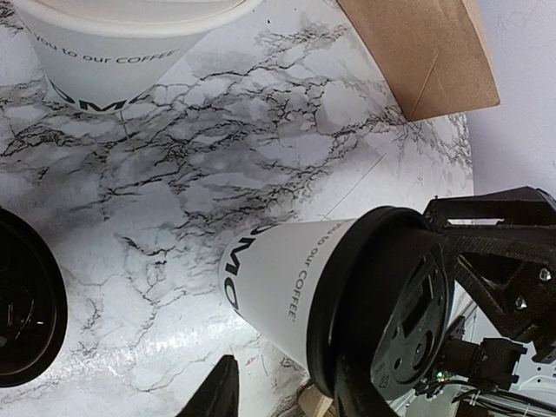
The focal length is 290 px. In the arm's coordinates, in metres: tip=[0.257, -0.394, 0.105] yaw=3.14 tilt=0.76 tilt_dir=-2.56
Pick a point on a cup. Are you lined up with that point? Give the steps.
Cup: at (101, 64)
Going straight down, the gripper lands at: (188, 296)
Gap right in the image ≈ -0.055 m
Gap up in the image ≈ 0.098 m
Image right, in the arm's axes = (cos(yaw), sin(yaw)) = (cos(3.14), sin(3.14)) = (-1.000, 0.002)
Image up, in the arm's axes = (-sin(yaw), cos(yaw)) = (-0.002, -1.000)
Move = gap right * image right + gap up * image up = -0.055 * (-1.000, 0.002) + 0.098 * (-0.002, -1.000) = (0.055, -0.098) m
Target = tip + move = (0.257, -0.394) + (0.055, -0.098) = (0.312, -0.492) m
Length of the move = sqrt(0.055^2 + (-0.098)^2) = 0.112 m
Lined up (within 0.02 m)? 0.112 >= 0.02, so no
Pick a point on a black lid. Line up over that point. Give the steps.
Black lid: at (33, 306)
Going straight down, the gripper lands at: (188, 296)
Gap right in the image ≈ -0.093 m
Gap up in the image ≈ 0.007 m (as if seen from straight overhead; perspective puts the point's pixel below the landing spot)
Image right, in the arm's axes = (cos(yaw), sin(yaw)) = (cos(3.14), sin(3.14)) = (-1.000, 0.002)
Image up, in the arm's axes = (-sin(yaw), cos(yaw)) = (-0.002, -1.000)
Move = gap right * image right + gap up * image up = -0.093 * (-1.000, 0.002) + 0.007 * (-0.002, -1.000) = (0.093, -0.007) m
Target = tip + move = (0.257, -0.394) + (0.093, -0.007) = (0.350, -0.401) m
Length of the move = sqrt(0.093^2 + (-0.007)^2) = 0.093 m
Lined up before the move (within 0.02 m)? 0.093 >= 0.02, so no
